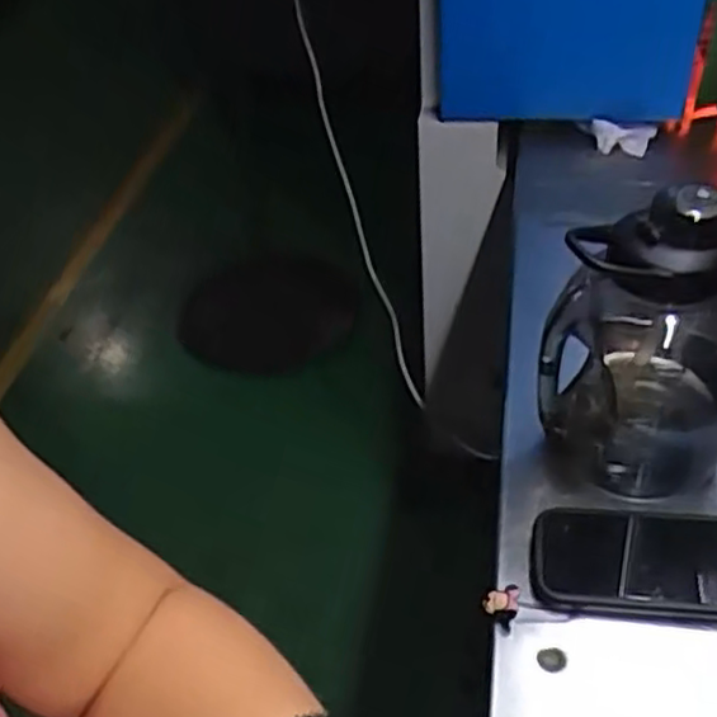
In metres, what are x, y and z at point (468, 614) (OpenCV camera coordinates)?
(0.234, 0.543, 1.815)

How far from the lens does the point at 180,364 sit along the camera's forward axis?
83.75 inches

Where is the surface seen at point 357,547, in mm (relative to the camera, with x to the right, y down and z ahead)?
(-3, 430, 1946)

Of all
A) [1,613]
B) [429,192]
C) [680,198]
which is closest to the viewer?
[1,613]

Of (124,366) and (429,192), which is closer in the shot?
(429,192)

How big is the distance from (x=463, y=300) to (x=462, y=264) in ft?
0.180

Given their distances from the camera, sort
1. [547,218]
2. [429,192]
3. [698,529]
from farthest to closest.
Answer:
[429,192] → [547,218] → [698,529]

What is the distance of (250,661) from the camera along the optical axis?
312mm

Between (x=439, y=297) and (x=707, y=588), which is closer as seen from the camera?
(x=707, y=588)

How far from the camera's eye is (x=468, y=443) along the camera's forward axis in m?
1.405

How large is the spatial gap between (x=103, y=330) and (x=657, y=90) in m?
1.618

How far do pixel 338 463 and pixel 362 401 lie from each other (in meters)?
0.165

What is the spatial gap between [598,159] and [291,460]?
1.243 metres

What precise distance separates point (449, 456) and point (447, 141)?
0.766 m

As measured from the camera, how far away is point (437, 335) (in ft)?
4.570

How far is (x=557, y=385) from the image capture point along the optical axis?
2.145ft

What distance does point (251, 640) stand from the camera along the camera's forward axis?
0.328 m

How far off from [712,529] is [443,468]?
1177mm

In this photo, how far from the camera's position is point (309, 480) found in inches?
80.32

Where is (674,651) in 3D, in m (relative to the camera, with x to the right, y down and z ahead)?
(0.203, 0.189, 0.553)

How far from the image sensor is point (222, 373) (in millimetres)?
2095

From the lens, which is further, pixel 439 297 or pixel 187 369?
pixel 187 369

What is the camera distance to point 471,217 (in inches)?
48.59
